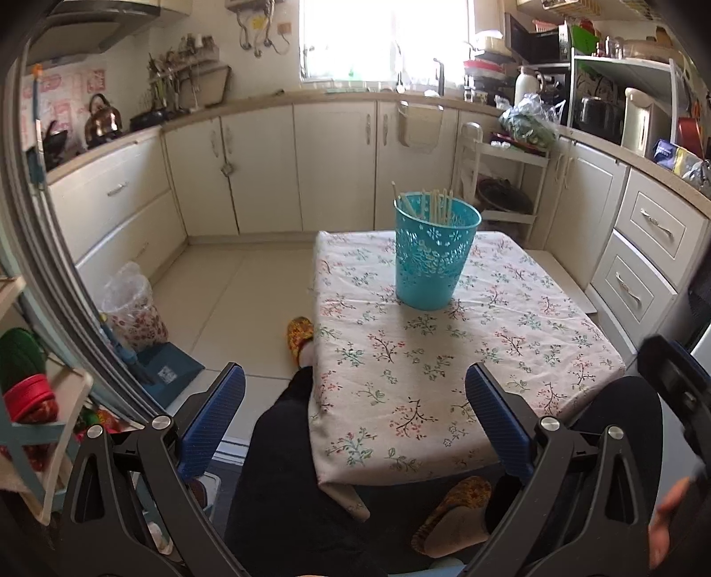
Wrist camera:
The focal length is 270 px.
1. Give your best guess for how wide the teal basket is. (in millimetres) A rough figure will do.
It's about 114 mm across.
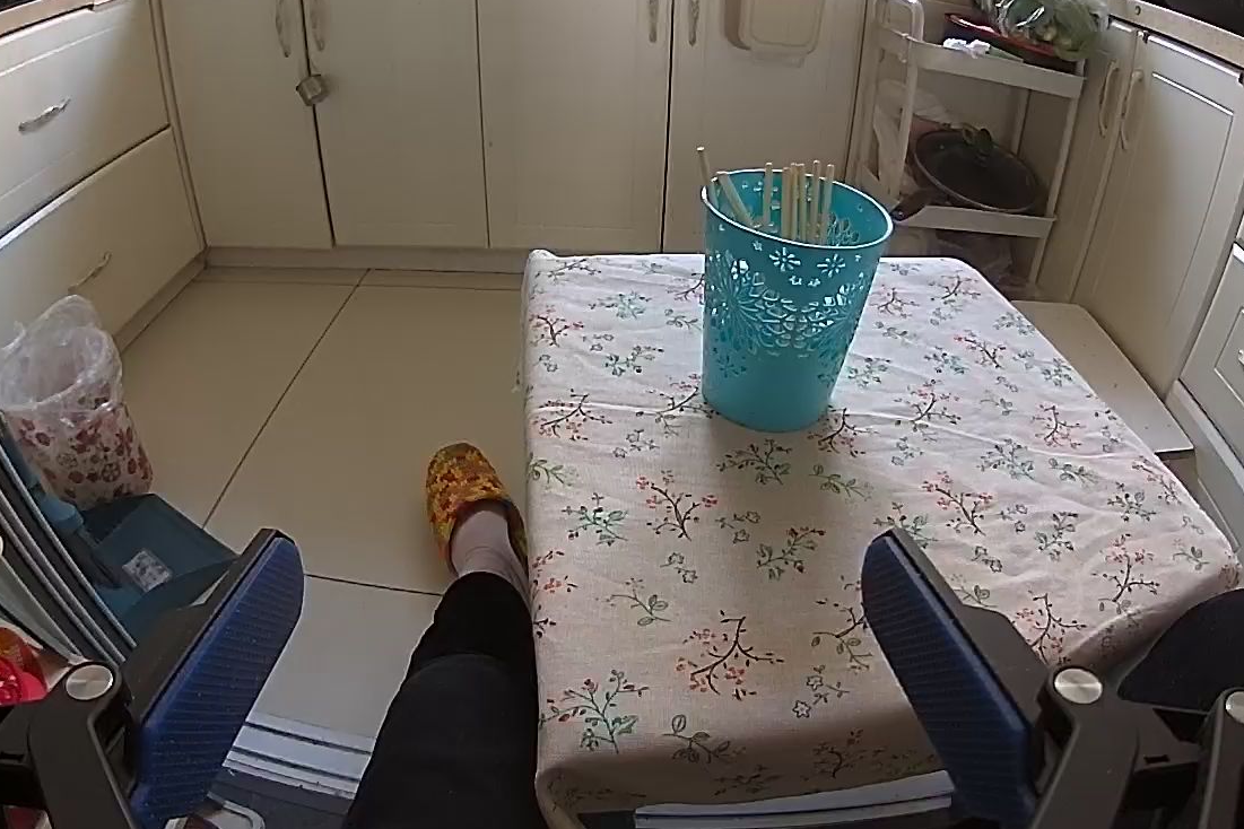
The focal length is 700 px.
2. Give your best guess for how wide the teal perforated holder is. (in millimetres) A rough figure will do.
It's about 113 mm across.
